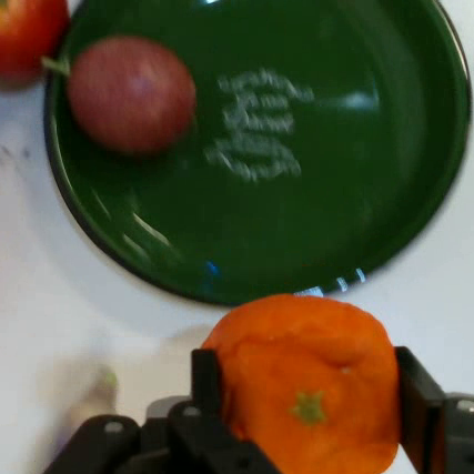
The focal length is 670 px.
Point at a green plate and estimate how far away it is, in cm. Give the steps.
Position in the image: (319, 155)
Edges: (49, 152), (463, 152)
Size in the image = 463 - 49 = 414 px
True size ≈ 21.5 cm
Distance = focal length · true size / size in the image = 670 · 21.5 / 414 = 34.8 cm
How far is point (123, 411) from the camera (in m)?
0.36
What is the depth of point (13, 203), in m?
0.38
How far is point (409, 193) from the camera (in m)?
0.36
